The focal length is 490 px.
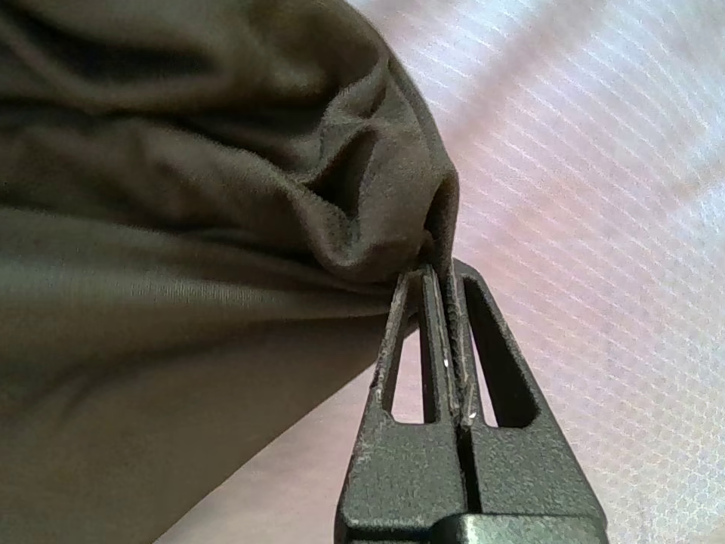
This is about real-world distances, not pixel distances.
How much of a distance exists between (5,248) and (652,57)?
9.71 inches

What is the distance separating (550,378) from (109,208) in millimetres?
189

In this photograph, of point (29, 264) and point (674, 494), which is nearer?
point (29, 264)

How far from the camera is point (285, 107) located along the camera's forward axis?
6.29 inches

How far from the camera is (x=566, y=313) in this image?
0.211m

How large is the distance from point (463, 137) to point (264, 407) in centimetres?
12.5

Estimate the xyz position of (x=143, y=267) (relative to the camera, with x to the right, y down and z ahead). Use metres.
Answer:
(-0.068, -0.002, 0.157)

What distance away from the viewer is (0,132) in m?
0.153

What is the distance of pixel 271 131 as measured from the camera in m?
0.160

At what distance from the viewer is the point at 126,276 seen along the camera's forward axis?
0.511ft

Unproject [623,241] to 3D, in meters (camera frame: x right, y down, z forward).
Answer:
(0.116, -0.014, 0.208)

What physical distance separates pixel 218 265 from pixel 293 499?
101 millimetres

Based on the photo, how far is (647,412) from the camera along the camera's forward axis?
231 mm

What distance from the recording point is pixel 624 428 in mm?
231

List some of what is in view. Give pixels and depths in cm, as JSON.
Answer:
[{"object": "garment", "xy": [177, 226], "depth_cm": 16.3}]

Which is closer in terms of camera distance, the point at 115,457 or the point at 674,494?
the point at 115,457

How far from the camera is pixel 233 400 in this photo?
0.176m
